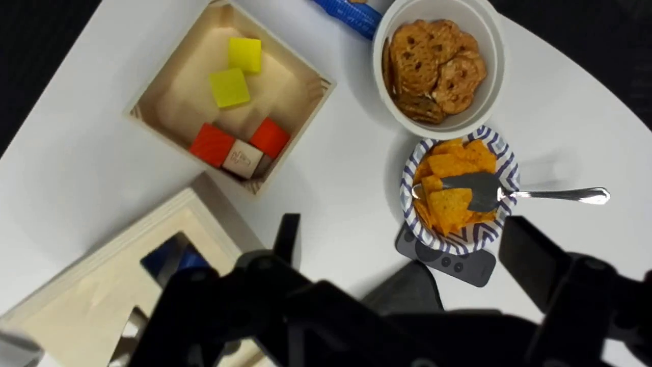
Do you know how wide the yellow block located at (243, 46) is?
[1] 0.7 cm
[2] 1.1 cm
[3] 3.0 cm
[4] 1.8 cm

[3] 3.0 cm

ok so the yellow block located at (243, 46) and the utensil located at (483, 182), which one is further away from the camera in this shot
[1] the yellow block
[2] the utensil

[2] the utensil

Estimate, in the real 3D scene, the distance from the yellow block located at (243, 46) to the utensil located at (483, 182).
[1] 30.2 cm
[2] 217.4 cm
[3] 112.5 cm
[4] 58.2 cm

[1] 30.2 cm

